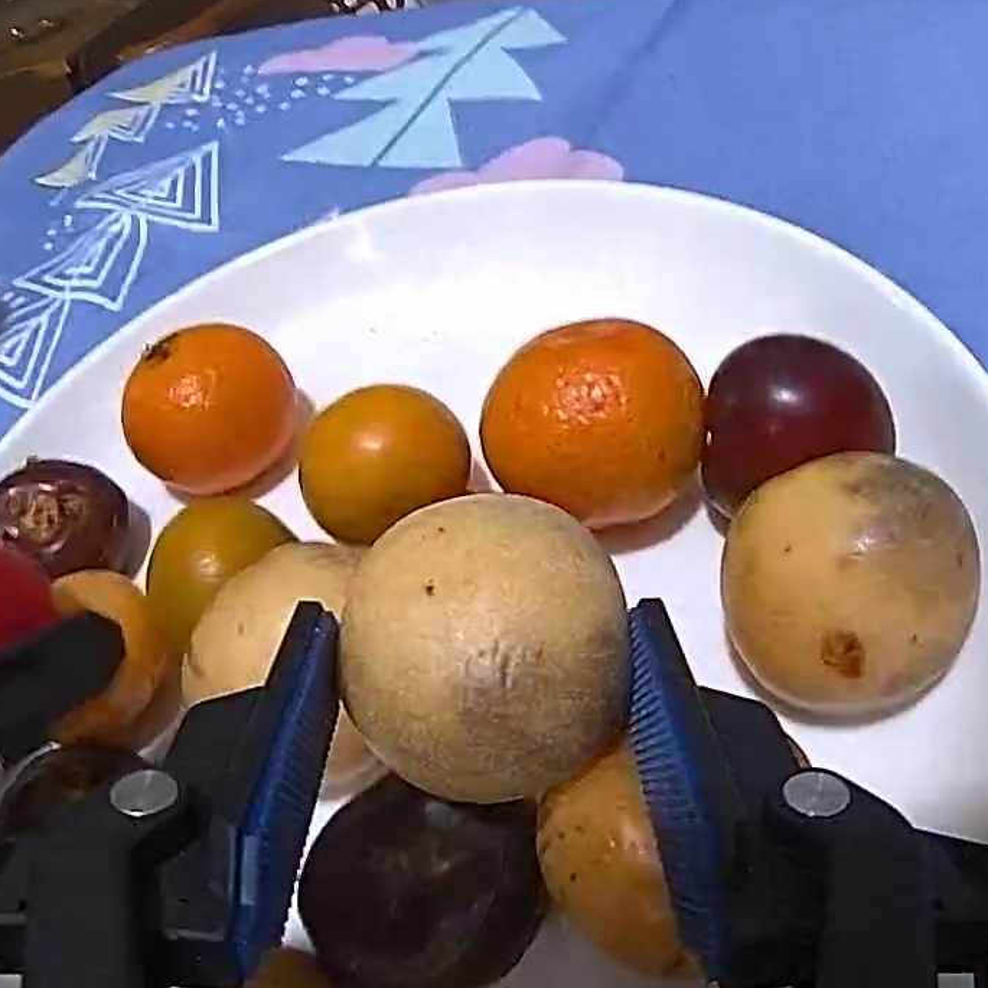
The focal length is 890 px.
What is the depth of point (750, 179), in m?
0.282
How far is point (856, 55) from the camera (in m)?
0.328
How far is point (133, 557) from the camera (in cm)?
22.0
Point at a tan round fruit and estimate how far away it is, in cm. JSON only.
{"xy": [486, 649], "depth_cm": 10.9}
